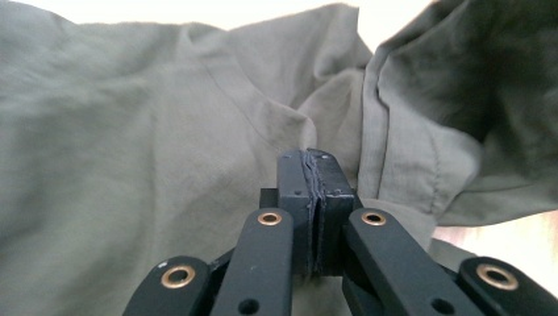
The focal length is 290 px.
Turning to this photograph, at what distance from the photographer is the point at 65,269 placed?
0.389 feet

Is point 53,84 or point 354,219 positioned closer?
point 354,219

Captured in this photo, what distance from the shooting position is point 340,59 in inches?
7.36

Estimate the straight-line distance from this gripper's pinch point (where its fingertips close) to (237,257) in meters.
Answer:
0.059

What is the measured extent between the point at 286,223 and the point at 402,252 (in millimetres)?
27

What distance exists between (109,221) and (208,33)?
0.436 feet

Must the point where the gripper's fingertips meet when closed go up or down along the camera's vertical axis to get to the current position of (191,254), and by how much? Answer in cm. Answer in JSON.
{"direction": "down", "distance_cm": 3.5}

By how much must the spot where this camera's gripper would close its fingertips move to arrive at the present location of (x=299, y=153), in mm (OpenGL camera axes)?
(-1, 9, -3)

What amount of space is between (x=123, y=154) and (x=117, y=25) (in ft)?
0.292

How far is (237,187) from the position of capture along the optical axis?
0.149 m

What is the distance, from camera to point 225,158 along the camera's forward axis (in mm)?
156

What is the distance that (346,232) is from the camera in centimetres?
7.6

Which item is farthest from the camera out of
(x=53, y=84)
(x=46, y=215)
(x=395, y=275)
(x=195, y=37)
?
(x=195, y=37)

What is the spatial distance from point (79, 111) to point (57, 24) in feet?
0.202

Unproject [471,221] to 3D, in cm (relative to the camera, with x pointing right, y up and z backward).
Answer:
(10.8, -3.6, -15.9)

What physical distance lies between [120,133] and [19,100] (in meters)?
0.052

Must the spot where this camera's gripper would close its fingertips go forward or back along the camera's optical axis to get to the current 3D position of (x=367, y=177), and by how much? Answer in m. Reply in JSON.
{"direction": "forward", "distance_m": 0.033}

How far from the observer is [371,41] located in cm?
25.7

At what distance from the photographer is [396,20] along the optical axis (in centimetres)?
28.4

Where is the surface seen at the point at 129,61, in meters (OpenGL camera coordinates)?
(-0.090, 0.058, -0.170)

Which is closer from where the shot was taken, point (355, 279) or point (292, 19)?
point (355, 279)

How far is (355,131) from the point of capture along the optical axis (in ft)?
0.527

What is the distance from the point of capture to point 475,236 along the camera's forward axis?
17.9 centimetres

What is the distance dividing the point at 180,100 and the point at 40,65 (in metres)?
0.076

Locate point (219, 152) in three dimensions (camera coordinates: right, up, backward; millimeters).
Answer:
(-33, 3, -158)

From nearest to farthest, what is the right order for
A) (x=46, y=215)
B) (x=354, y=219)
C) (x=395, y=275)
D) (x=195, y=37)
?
(x=395, y=275) → (x=354, y=219) → (x=46, y=215) → (x=195, y=37)
